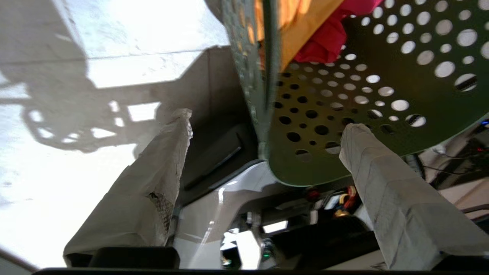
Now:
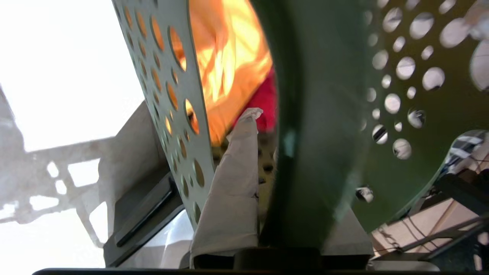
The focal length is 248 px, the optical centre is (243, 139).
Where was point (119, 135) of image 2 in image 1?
[178, 83]
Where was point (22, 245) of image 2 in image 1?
[83, 171]
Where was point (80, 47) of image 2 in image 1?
out of view
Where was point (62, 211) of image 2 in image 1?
[119, 146]
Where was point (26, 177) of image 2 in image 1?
[91, 111]
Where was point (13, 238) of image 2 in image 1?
[76, 164]
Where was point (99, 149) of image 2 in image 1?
[157, 96]
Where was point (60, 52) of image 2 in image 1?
out of view
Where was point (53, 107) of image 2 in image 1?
[122, 46]
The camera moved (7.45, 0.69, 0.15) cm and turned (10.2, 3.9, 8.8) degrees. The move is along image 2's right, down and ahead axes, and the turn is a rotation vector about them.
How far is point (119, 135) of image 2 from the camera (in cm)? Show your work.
In image 1: (178, 83)
Lens distortion: small
With the camera's turn undone = (178, 83) rotated by (-10.2, -3.9, -8.8) degrees = (157, 139)
Disparity in x = 157 - 119 = 38 px
Pixels from centre = 157 - 243 = -86 px
Depth = (focal length × move right - pixels from centre × move ahead) / disparity = (248 × 7.45 - (-86) × 0.15) / 38 = (1847.6 - (-12.9)) / 38 = 1860.5 / 38 = 49.0 cm
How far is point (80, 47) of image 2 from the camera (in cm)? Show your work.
In image 1: out of view, so can't triangulate
Depth by eye ≈ 40.9 cm
